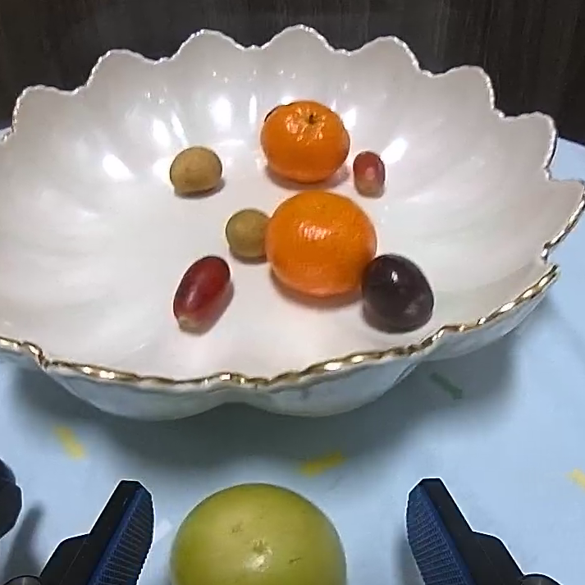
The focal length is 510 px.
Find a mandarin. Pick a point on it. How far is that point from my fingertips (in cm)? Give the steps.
Where the fingertips would meet: pixel (282, 495), depth ≈ 12.9 cm
Mandarin: pixel (319, 236), depth ≈ 19.1 cm
Forward = object depth − fingertip depth = 19.1 − 12.9 = 6.2 cm
Right of the fingertips ≈ 1.5 cm
Down from the fingertips ≈ -8.2 cm
Straight-line distance = √(forward² + right² + down²) = √(6.2² + 1.5² + (-8.2)²) = 10.4 cm
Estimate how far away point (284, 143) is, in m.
0.246
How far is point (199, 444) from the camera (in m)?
0.177
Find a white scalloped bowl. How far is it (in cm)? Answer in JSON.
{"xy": [64, 248], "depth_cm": 23.6}
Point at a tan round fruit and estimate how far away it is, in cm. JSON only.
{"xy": [196, 170], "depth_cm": 25.1}
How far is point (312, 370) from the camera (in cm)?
11.2
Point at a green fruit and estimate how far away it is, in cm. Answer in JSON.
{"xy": [255, 555], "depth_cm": 11.2}
